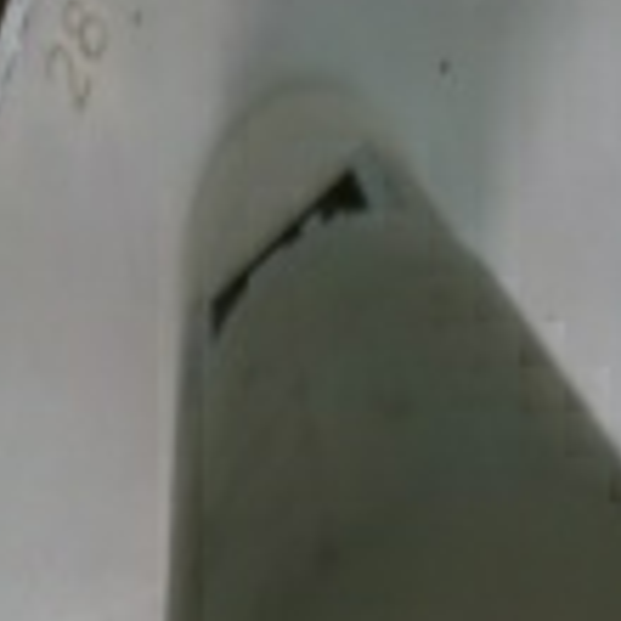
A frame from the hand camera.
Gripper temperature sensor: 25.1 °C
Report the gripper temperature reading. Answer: 25.1 °C
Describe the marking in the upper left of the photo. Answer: It is a faint, brownish, slanted marking that looks like the number 28.
hey which is further back, the point at column 443, row 364 or the point at column 403, row 143 Answer: the point at column 403, row 143
How far does the camera sit from the point near column 414, row 482? Answer: approximately 57 millimetres
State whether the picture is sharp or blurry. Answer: Blurry
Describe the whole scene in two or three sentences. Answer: A blurry close-up shows a dark grey-green shape with a rounded, paler top and a jagged black mark running diagonally across it. Around it is a pale, whitish-grey surface with a few small dark specks. Faint handwritten-looking digits appear in the upper left corner.
